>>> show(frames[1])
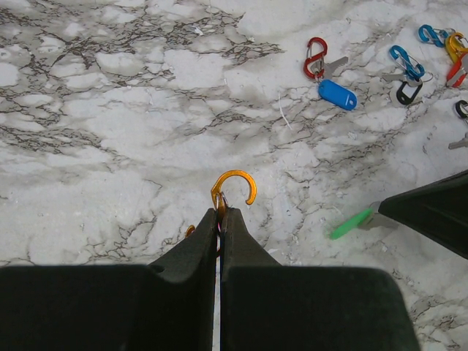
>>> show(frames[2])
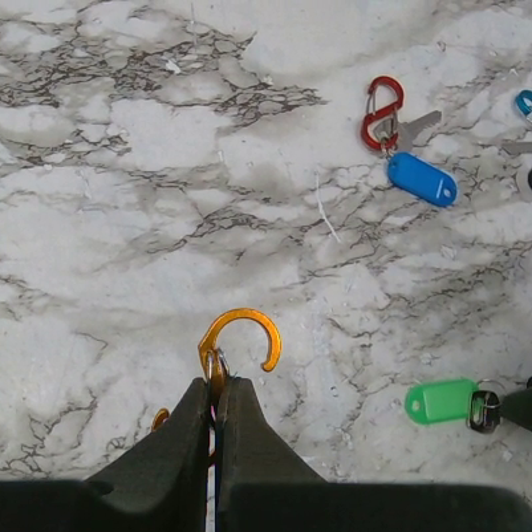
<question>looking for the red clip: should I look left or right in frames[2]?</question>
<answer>right</answer>
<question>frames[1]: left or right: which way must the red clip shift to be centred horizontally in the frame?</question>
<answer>left</answer>
